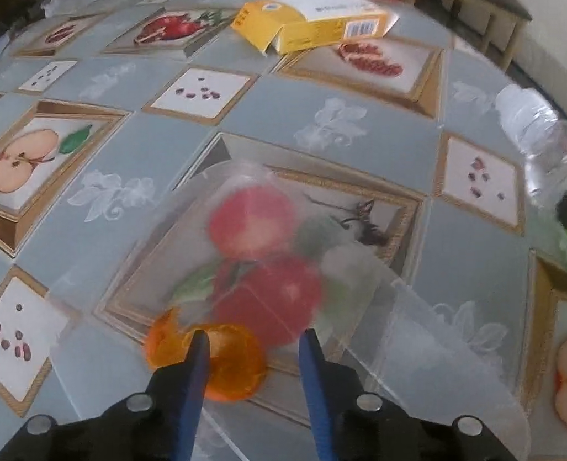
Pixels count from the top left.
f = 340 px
Q1. If I'm looking through this camera, how far away is the spot at pixel 432,78?
A1. 0.259 metres.

Q2. Tell me the distance from the viewpoint to the spot at pixel 31,69.
A2. That's 0.294 metres.

Q3. What's the spatial distance between the spot at pixel 31,178 and the spot at pixel 450,246?
A3. About 0.276 metres.

